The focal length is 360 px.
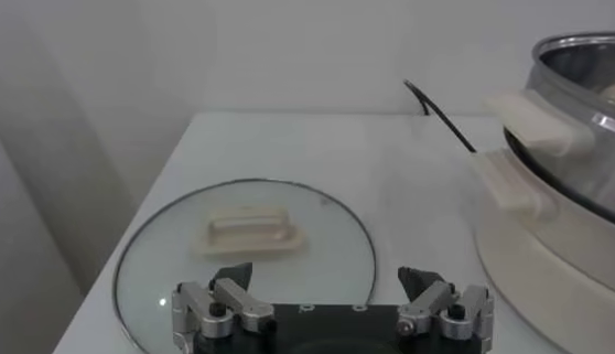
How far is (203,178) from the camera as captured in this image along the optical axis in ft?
1.724

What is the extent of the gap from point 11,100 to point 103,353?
0.589m

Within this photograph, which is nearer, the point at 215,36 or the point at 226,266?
the point at 226,266

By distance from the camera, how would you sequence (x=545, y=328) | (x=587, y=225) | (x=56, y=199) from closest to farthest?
(x=587, y=225), (x=545, y=328), (x=56, y=199)

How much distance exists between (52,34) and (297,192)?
0.504 meters

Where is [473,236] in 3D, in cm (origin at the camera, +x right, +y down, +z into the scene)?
(20.5, 7.3, 44.4)

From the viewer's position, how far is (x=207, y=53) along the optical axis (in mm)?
634

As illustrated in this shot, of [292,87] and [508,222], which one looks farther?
[292,87]

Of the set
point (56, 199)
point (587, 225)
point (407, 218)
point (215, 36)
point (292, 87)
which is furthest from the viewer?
point (56, 199)

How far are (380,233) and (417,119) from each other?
32.0 centimetres

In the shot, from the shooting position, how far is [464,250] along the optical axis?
42.6 cm

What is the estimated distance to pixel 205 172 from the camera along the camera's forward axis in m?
0.536

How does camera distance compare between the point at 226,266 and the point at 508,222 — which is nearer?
the point at 508,222

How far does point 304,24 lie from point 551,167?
45.3 cm

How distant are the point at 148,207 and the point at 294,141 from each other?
255mm

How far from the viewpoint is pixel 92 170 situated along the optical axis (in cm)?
75.8

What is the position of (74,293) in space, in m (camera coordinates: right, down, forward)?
(-0.511, 0.256, 0.782)

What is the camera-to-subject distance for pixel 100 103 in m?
0.677

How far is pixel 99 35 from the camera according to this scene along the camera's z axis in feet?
2.007

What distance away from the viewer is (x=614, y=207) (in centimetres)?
25.1

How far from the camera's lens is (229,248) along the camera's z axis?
0.371 metres

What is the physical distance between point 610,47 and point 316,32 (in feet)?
1.311

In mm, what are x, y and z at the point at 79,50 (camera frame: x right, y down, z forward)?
(-392, -218, 623)
